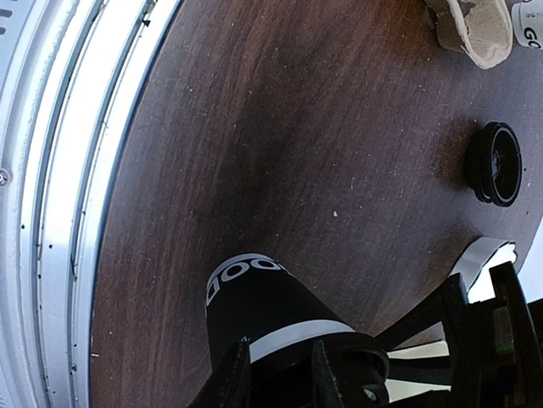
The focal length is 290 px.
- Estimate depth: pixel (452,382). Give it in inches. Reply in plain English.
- Seen from the camera, pixel (452,382) lies at a depth of 2.3 inches.
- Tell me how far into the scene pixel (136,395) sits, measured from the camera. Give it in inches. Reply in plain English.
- From where the picture was taken, pixel (136,395) is about 8.2 inches away.
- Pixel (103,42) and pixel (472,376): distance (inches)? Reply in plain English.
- A straight line from pixel (103,42) to pixel (472,376) would be 8.5 inches long.
